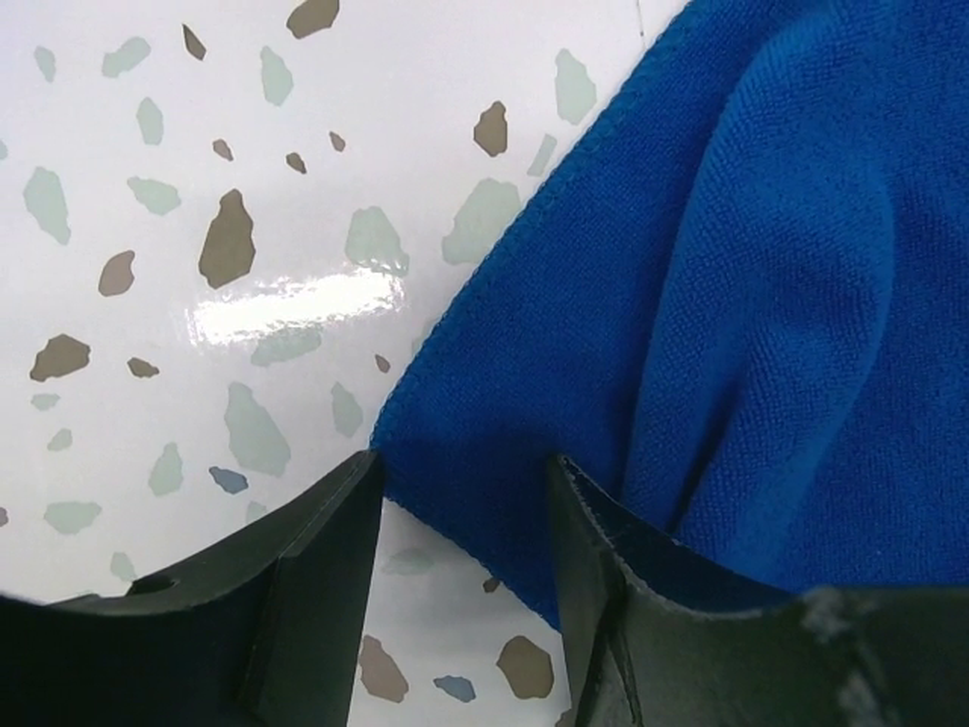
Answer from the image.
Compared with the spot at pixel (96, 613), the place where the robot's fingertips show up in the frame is higher.
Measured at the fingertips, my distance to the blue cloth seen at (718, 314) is 7.1 centimetres.
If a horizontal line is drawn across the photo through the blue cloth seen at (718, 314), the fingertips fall below it.
